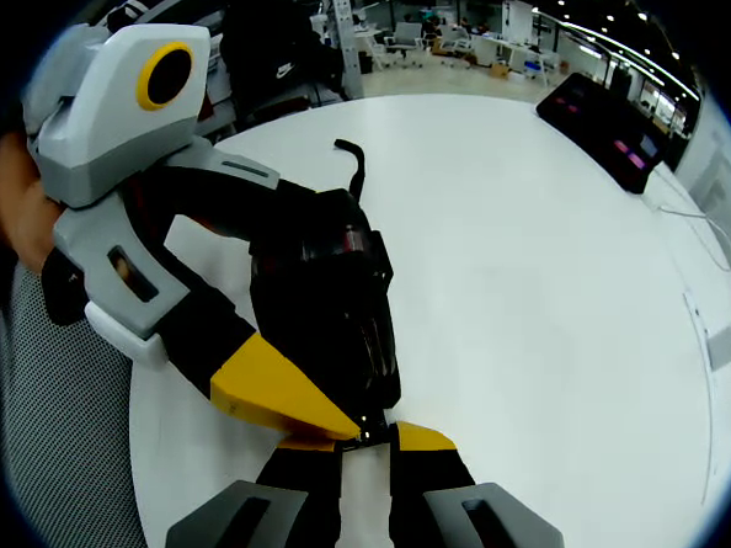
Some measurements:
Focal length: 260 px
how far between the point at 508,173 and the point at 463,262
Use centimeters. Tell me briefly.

Approximately 13.6 cm.

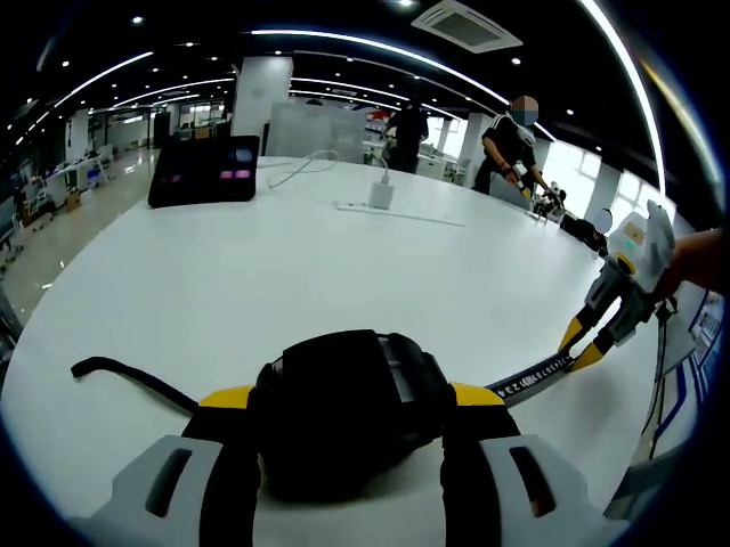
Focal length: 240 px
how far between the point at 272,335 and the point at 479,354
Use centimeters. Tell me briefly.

Approximately 19.0 cm.

